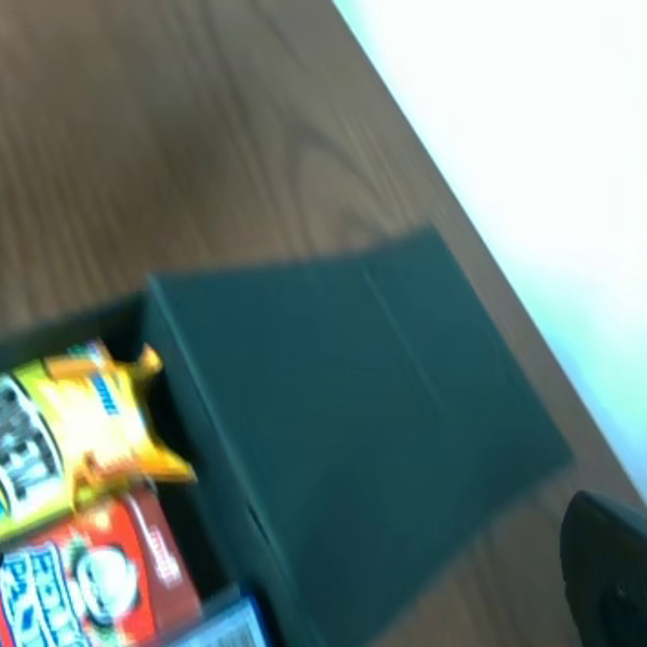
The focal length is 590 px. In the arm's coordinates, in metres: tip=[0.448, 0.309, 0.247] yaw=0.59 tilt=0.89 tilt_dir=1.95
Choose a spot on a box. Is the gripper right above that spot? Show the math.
Box: pixel (346, 406)
Spot straight below the gripper: (158, 577)
Error right in the image ≈ 0.099 m
Error up in the image ≈ 0.092 m
Image right, in the arm's axes = (cos(yaw), sin(yaw)) = (cos(0.59), sin(0.59)) = (0.831, 0.556)
Image up, in the arm's axes = (-sin(yaw), cos(yaw)) = (-0.556, 0.831)
Move = error right × image right + error up × image up = 0.099 × (0.831, 0.556) + 0.092 × (-0.556, 0.831) = (0.031, 0.131) m
Goal = tip + move = (0.448, 0.309) + (0.031, 0.131) = (0.479, 0.440) m
Length of the move = √(0.031² + 0.131²) = 0.135 m
Lined up (within 0.02 m)? 0.135 ≥ 0.02, so no
